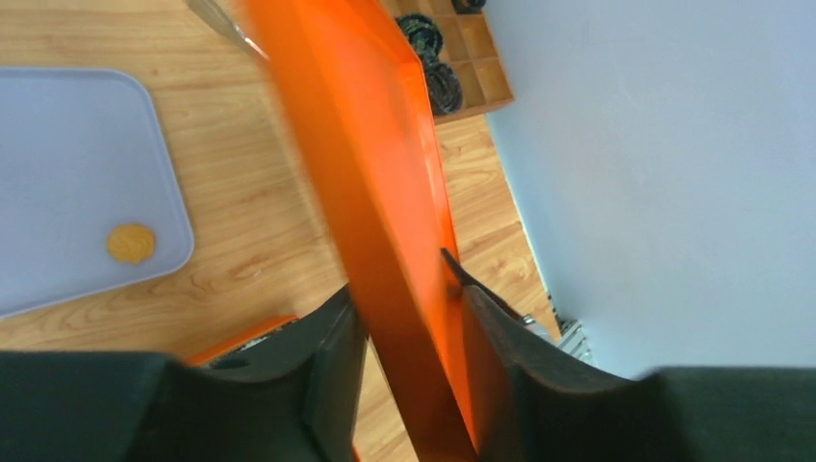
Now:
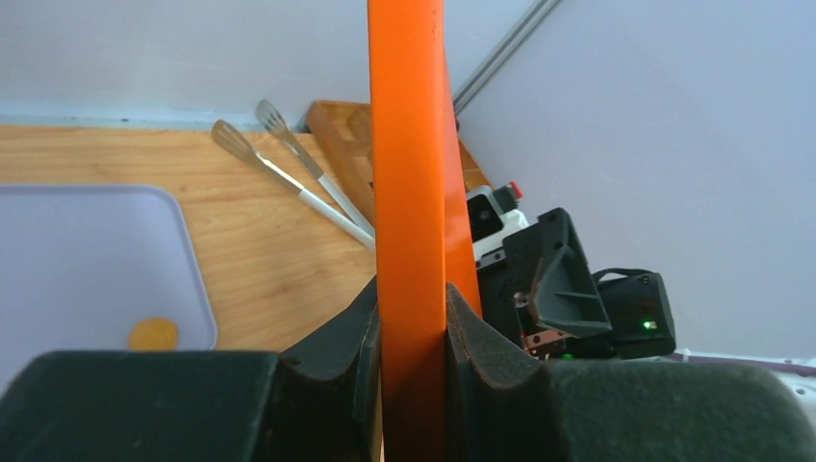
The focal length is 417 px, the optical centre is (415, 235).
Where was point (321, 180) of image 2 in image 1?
hidden
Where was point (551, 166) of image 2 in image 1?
[578, 71]
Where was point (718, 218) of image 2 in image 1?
[730, 174]
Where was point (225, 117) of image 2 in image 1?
out of view
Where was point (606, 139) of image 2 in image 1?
[647, 54]
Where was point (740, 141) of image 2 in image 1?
[792, 96]
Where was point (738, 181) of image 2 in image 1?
[769, 140]
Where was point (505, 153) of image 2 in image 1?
[531, 43]
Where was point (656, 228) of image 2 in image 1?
[664, 167]
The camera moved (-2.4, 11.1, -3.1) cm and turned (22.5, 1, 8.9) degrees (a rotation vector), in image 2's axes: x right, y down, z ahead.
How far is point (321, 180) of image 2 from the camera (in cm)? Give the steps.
Same point in image 1: hidden, so can't triangulate
Estimated depth ≈ 65.7 cm
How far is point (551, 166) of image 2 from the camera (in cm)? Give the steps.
Same point in image 1: (578, 71)
Lens distortion: small
Without the rotation = (578, 71) rotated by (-22.5, -1, -8.9) degrees = (544, 222)
Shift in y = 222 − 166 = 56 px
Pixels from centre = 222 − 235 = -13 px
Depth = (focal length × move down − pixels from centre × move ahead) / shift = (417 × 11.1 − (-13) × (-3.1)) / 56 = (4628.7 − 40.3) / 56 = 4588.4 / 56 = 81.9 cm
